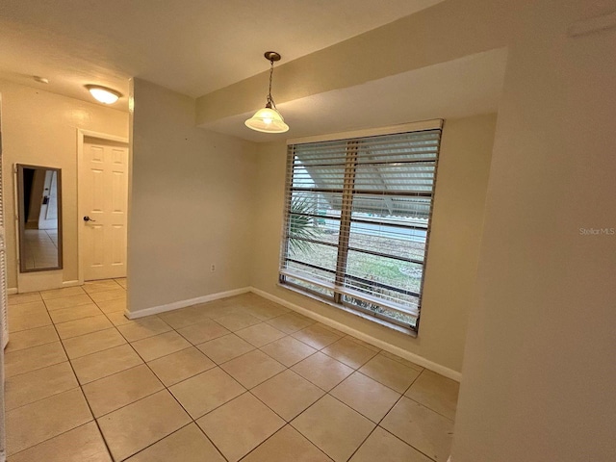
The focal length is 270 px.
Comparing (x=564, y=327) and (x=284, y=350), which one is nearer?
(x=564, y=327)

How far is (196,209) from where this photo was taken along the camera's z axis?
3.38 meters

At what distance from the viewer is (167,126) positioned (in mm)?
3006

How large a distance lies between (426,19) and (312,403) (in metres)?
2.54

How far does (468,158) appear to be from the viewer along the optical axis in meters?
2.21

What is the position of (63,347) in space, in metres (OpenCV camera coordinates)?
(-2.13, 1.02, 2.31)

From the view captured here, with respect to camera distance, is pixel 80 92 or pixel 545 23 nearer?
pixel 545 23

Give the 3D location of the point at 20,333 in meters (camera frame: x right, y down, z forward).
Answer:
(-2.67, 0.95, 2.46)

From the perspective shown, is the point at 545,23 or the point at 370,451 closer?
the point at 545,23

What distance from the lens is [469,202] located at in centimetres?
222

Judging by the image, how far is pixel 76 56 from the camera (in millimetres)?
2359

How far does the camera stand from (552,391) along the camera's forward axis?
1132 mm

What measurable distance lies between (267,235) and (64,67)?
2757mm

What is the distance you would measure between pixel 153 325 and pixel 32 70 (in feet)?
9.51

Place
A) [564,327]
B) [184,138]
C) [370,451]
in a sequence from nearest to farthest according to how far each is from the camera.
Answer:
[564,327] < [370,451] < [184,138]

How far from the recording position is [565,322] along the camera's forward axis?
43.7 inches

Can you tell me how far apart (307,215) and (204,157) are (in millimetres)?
1499

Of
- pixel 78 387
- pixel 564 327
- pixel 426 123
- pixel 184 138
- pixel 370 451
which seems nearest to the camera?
pixel 564 327

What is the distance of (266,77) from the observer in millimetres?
2373

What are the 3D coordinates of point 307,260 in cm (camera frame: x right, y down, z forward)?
(-1, 38, 346)

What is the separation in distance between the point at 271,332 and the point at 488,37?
9.49 ft

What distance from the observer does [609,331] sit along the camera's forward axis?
1.03m

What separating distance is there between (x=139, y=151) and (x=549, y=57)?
10.8ft
